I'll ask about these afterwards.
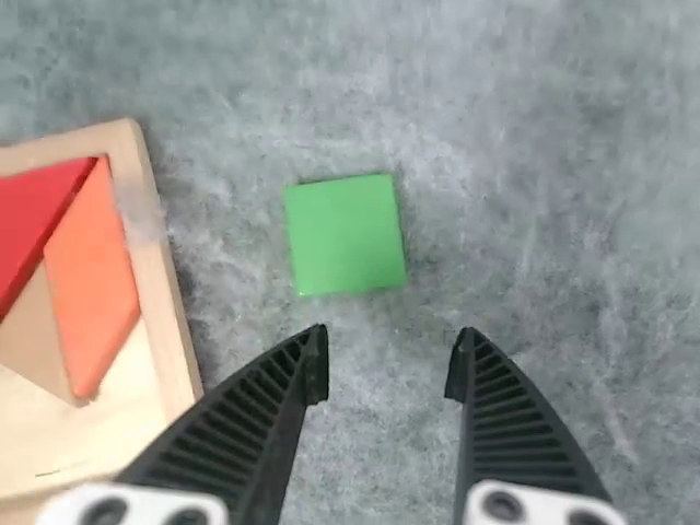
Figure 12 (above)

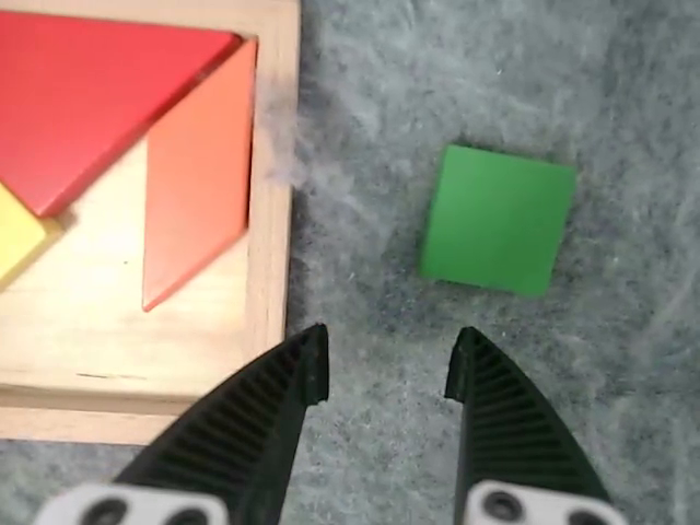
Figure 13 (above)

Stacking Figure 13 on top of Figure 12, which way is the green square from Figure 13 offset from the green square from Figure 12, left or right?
Right.

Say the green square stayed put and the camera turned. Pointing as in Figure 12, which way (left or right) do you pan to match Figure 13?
Left.

